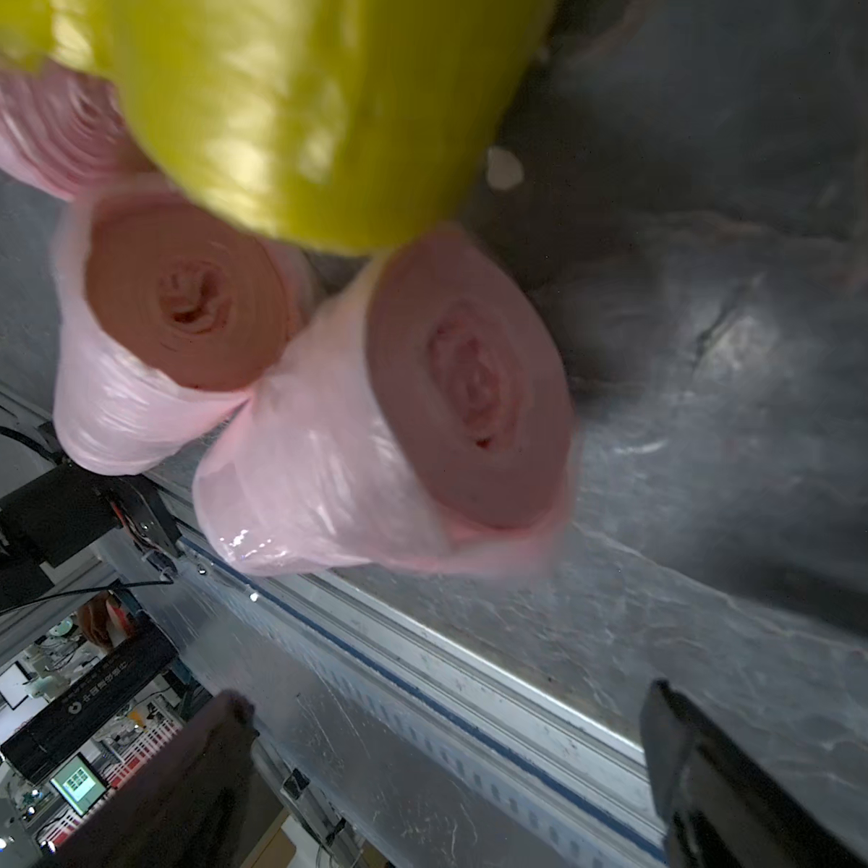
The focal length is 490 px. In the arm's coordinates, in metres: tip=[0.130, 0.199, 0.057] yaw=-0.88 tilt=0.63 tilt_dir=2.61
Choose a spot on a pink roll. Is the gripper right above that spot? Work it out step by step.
Pink roll: at (465, 375)
Spot straight below the gripper: (571, 538)
Error right in the image ≈ -0.016 m
Error up in the image ≈ 0.055 m
Image right, in the arm's axes = (cos(yaw), sin(yaw)) = (cos(-0.88), sin(-0.88)) = (0.637, -0.771)
Image up, in the arm's axes = (-sin(yaw), cos(yaw)) = (0.771, 0.637)
Move = error right · image right + error up · image up = -0.016 · (0.637, -0.771) + 0.055 · (0.771, 0.637) = (0.032, 0.047) m
Goal = tip + move = (0.130, 0.199) + (0.032, 0.047) = (0.162, 0.246) m
Distance to move = √(0.032² + 0.047²) = 0.057 m
Lined up (within 0.02 m)? 0.057 ≥ 0.02, so no
